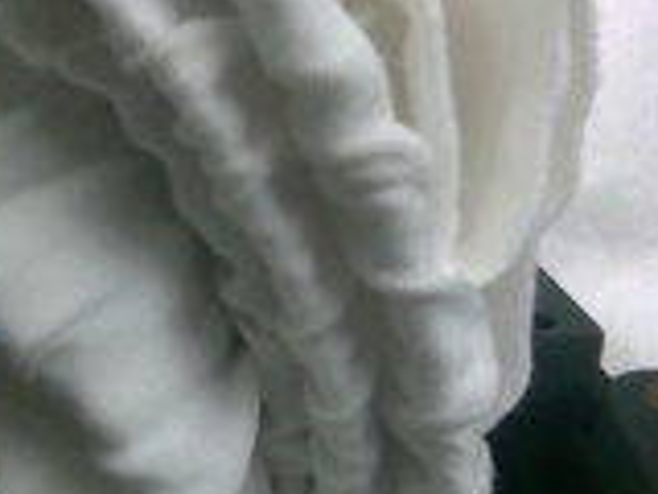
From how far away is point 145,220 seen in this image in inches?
2.73

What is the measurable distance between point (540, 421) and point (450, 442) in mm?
15

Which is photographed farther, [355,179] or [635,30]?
[635,30]

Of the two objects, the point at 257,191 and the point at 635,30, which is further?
the point at 635,30

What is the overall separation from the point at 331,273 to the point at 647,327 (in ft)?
0.34

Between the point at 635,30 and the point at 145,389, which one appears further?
the point at 635,30

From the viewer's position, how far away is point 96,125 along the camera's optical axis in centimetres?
6.9

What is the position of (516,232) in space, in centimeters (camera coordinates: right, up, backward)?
(1.2, 0.1, -6.4)

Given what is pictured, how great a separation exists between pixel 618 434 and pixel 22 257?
48 millimetres

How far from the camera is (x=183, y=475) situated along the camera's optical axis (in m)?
0.07

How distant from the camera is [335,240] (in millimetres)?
63

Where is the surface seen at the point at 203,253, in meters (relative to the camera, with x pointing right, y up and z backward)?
(-0.010, 0.000, -0.070)

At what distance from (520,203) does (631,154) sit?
94 mm

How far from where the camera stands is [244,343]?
0.07m

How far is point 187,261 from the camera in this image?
70mm

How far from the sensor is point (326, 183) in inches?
2.32

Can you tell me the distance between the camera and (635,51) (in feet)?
0.50

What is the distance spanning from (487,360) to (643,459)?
0.01m

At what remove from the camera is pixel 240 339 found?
0.07m

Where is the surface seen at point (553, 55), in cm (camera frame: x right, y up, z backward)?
(1.5, 1.3, -6.4)
